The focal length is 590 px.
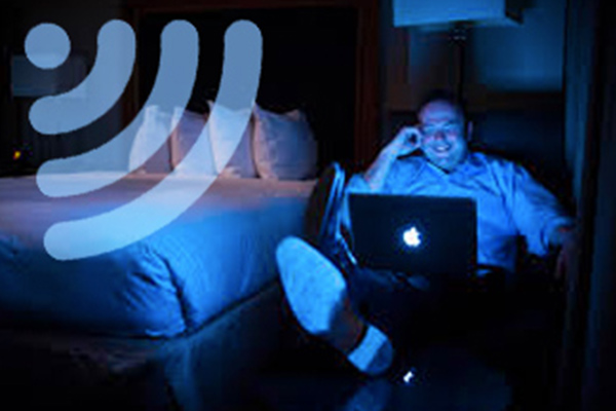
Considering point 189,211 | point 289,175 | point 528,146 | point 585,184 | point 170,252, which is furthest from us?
point 289,175

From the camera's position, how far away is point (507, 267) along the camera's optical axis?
2238 mm

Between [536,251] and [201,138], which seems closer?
[536,251]

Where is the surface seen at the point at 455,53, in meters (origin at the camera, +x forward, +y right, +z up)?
(2.75, 0.69, 0.71)

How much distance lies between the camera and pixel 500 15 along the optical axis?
2.28 metres

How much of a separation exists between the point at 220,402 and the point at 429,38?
1.97 metres

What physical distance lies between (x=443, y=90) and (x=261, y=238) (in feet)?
3.04

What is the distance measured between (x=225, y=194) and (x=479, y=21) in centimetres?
127

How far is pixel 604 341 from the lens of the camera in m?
1.16

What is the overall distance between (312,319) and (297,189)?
121 cm

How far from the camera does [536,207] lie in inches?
82.5

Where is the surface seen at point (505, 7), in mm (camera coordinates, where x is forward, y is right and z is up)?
(2283, 771, 771)

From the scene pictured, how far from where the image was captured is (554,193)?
2.35 m

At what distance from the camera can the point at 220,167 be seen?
339 cm

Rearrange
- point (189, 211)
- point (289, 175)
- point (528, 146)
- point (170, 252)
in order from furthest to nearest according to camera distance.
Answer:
point (289, 175) > point (528, 146) > point (189, 211) > point (170, 252)

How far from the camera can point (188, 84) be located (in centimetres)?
391

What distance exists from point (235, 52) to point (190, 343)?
8.39ft

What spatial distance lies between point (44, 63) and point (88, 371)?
132 inches

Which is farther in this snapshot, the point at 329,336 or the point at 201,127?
the point at 201,127

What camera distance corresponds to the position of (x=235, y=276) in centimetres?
194

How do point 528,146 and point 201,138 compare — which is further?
point 201,138

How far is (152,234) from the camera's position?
165cm

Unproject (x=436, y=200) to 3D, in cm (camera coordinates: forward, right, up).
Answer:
(185, 41, 1)
